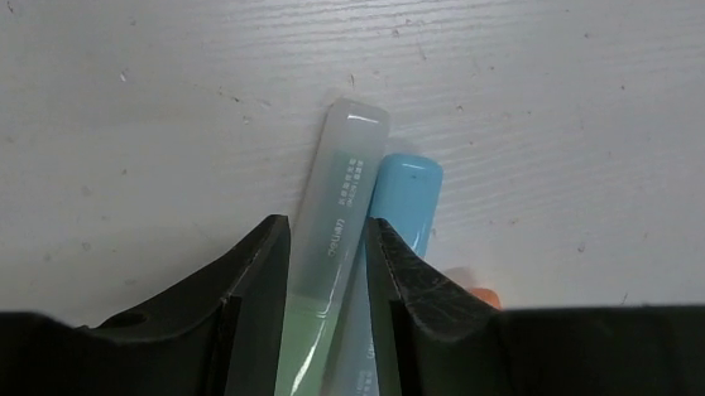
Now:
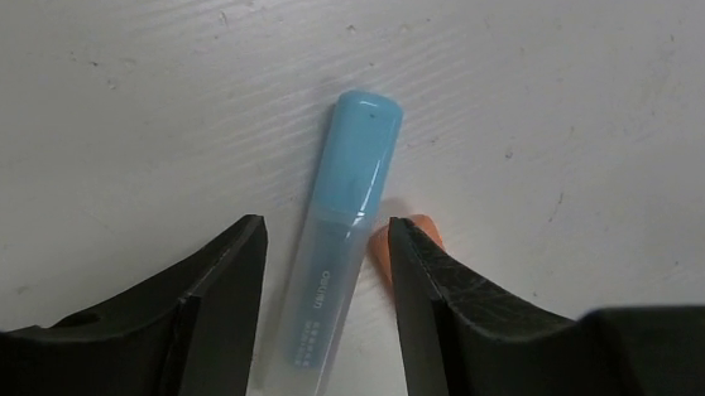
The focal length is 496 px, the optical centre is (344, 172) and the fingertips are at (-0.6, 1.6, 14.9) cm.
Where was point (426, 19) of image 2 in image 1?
[527, 111]
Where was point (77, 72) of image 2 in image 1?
[220, 105]
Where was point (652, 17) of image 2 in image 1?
out of view
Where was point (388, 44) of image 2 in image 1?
[489, 128]
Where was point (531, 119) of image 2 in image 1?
[608, 219]
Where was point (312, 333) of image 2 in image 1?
[367, 382]
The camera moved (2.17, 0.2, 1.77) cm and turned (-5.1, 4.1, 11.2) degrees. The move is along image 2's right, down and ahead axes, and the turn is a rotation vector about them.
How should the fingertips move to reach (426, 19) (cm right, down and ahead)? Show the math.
Same point in image 1: (527, 111)
Lens distortion: small
With the camera's turn undone = (527, 111) rotated by (5.1, -4.1, -11.2) degrees = (471, 37)
Disparity in x = 471 - 426 = 45 px
Pixels from centre = 471 - 344 = 127 px
Depth = (focal length * move right - pixels from centre * move ahead) / disparity = (496 * 2.17 - 127 * 1.77) / 45 = (1076.32 - 224.79) / 45 = 851.53 / 45 = 18.9 cm
Right of the camera = (x - centre x) * depth / focal length = (426 - 344) * 18.9 / 496 = 3.1 cm
Down from the camera = (y - centre y) * depth / focal length = (19 - 172) * 18.9 / 496 = -5.8 cm
From the fingertips = (right, down, depth) - fingertips = (3.1, -5.8, 18.9) - (-0.6, 1.6, 14.9) = (3.7, -7.4, 4.0) cm
Would closing now pinch that exact spot? no
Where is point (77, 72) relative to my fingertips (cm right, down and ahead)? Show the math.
Same point in image 1: (220, 105)
Lens distortion: small
With the camera's turn undone = (220, 105) rotated by (5.1, -4.1, -11.2) degrees = (164, 88)
Disparity in x = 164 - 77 = 87 px
Pixels from centre = 164 - 344 = -180 px
Depth = (focal length * move right - pixels from centre * move ahead) / disparity = (496 * 2.17 - (-180) * 1.77) / 87 = (1076.32 - (-318.6)) / 87 = 1394.92 / 87 = 16.0 cm
Right of the camera = (x - centre x) * depth / focal length = (77 - 344) * 16.0 / 496 = -8.6 cm
Down from the camera = (y - centre y) * depth / focal length = (72 - 172) * 16.0 / 496 = -3.2 cm
From the fingertips = (right, down, depth) - fingertips = (-8.6, -3.2, 16.0) - (-0.6, 1.6, 14.9) = (-8.0, -4.8, 1.1) cm
Would closing now pinch that exact spot? no
